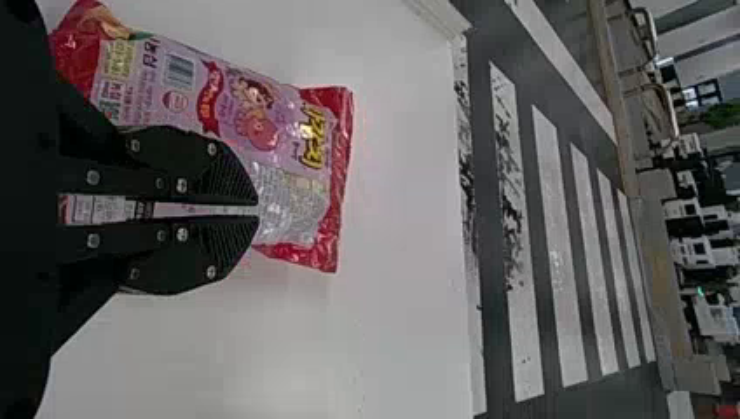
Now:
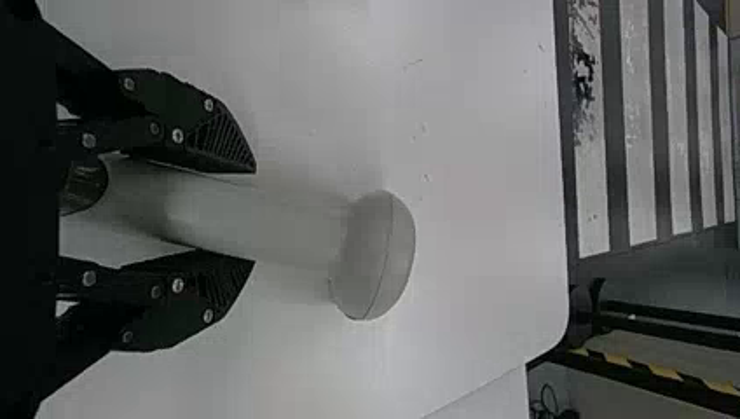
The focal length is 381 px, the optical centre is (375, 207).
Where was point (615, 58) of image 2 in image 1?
[538, 213]
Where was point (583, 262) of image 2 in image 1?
[520, 406]
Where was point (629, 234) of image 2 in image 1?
[561, 376]
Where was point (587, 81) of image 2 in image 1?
[516, 232]
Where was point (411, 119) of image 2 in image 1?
[351, 366]
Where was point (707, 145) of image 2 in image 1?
[622, 289]
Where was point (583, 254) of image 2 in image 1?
[519, 397]
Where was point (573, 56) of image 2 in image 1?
[503, 212]
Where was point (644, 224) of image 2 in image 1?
[575, 365]
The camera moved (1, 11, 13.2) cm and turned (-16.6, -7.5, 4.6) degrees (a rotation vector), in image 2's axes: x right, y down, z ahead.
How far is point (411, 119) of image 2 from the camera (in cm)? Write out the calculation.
Match in image 1: (351, 366)
Lens distortion: small
With the camera's turn undone = (351, 366) rotated by (16.6, 7.5, -4.6) degrees = (409, 247)
Disparity in y = 247 - 119 = 128 px
Pixels from centre = 247 - 207 = 40 px
Depth = (focal length * move down - pixels from centre * move ahead) / disparity = (381 * 11 - 40 * 13.2) / 128 = (4191 - 528) / 128 = 3663 / 128 = 28.6 cm
